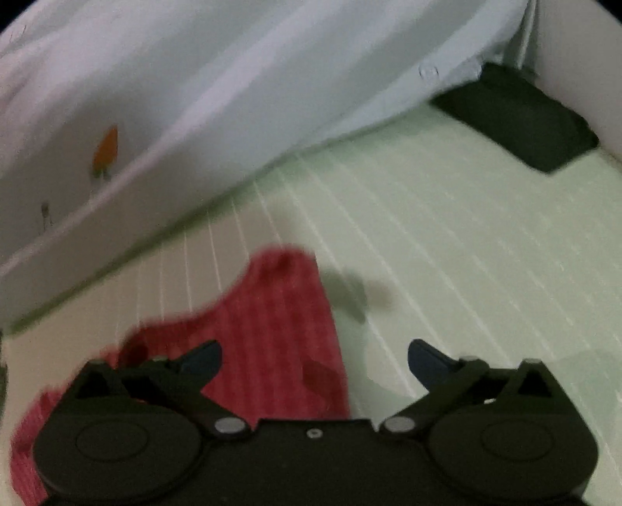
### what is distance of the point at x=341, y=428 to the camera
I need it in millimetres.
The depth is 55 mm.

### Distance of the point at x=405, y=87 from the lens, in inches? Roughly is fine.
That's 14 in.

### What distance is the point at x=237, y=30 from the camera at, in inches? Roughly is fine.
It's about 9 in away.

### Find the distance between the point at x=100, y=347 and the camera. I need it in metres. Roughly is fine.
Close to 0.27 m.

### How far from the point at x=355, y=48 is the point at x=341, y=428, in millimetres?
That's roughly 373 mm.

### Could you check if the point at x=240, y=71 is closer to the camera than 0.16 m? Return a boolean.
false

